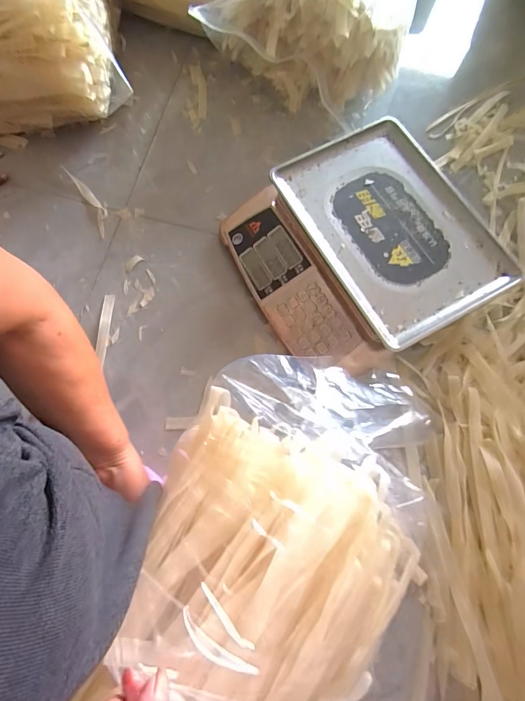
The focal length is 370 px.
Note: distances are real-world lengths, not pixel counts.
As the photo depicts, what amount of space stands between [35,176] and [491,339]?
2.846 feet

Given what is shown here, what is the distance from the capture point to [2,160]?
25.39 inches

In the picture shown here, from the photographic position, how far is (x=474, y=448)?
0.618 metres

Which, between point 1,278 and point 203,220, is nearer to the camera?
point 1,278

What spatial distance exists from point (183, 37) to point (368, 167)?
543 millimetres

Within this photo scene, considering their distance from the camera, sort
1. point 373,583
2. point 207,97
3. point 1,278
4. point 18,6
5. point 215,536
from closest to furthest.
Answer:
point 1,278 < point 215,536 < point 373,583 < point 18,6 < point 207,97

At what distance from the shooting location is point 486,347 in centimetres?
66.7

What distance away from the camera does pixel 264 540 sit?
0.320 metres

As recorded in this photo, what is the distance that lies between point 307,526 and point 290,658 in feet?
0.302

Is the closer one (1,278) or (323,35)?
(1,278)

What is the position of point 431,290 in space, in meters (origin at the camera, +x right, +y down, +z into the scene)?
(0.238, -0.095, 0.580)

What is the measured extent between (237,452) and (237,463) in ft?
0.039

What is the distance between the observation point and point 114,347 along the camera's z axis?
0.603 metres

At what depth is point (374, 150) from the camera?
0.624 meters

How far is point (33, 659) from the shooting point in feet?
0.510

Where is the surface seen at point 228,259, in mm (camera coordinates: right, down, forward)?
(-68, -169, 656)

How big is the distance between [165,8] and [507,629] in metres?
1.195

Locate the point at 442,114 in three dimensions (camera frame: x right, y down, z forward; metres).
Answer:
(0.366, -0.504, 0.803)

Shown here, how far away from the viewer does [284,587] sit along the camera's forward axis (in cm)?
30.9

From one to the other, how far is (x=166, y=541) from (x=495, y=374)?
546 mm

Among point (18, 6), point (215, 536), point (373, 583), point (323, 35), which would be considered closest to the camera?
point (215, 536)

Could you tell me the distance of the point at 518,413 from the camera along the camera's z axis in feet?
2.052

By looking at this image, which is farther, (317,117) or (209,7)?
(317,117)
